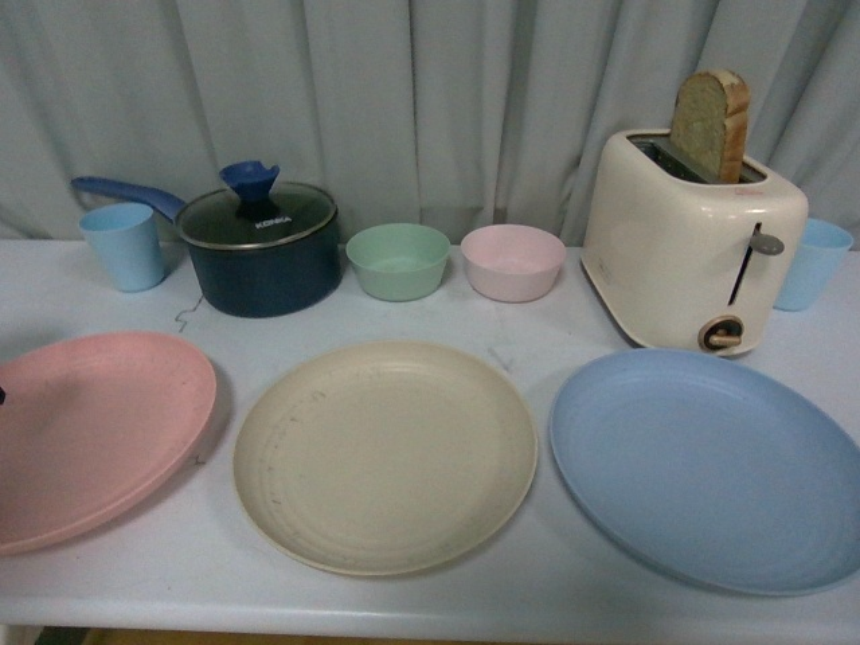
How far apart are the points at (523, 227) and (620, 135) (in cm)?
14.6
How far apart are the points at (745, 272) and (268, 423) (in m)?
0.41
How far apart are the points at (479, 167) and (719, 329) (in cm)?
31.5
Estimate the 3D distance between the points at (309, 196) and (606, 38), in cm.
36.3
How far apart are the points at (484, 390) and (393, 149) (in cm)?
31.3
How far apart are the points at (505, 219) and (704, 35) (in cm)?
27.7
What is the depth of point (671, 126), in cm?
55.3
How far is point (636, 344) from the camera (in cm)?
50.9
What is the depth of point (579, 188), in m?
0.63
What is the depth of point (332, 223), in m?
0.57
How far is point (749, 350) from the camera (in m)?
0.49
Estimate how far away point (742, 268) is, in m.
0.44
